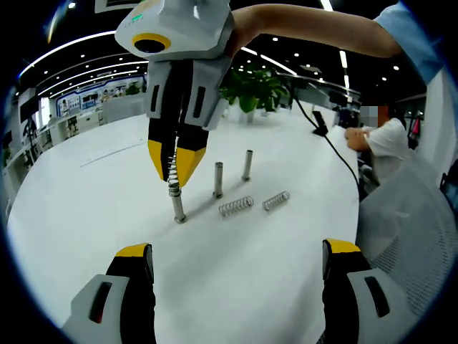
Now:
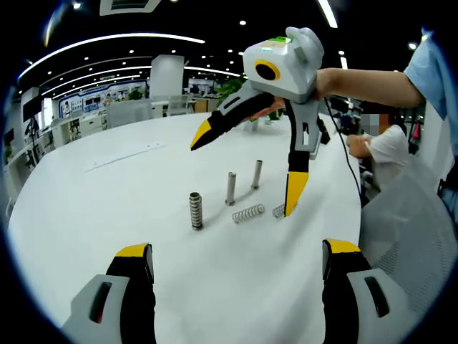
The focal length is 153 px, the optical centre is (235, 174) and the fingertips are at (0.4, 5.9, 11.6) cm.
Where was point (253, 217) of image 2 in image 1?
[241, 210]
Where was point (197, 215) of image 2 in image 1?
[180, 207]
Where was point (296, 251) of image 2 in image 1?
[290, 247]
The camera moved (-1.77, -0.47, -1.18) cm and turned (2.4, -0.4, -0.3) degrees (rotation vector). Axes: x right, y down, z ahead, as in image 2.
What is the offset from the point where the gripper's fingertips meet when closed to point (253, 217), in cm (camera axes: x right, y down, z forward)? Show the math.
Same point in image 1: (241, 210)
Lens distortion: too large to triangulate
Depth ≈ 23.5 cm
Right of the camera ≈ 2.9 cm
Down from the camera ≈ 6.8 cm
Offset = (right, down, depth) − fingertips = (2.9, 6.8, 23.5) − (0.4, 5.9, 11.6) = (2.5, 0.9, 11.9) cm
Between the fingers? no
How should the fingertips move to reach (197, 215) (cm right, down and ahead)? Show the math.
Same point in image 1: (180, 207)
Lens distortion: too large to triangulate
Depth ≈ 19.0 cm
Right of the camera ≈ -4.9 cm
Down from the camera ≈ 5.3 cm
Offset = (right, down, depth) − fingertips = (-4.9, 5.3, 19.0) − (0.4, 5.9, 11.6) = (-5.3, -0.6, 7.4) cm
Between the fingers? no
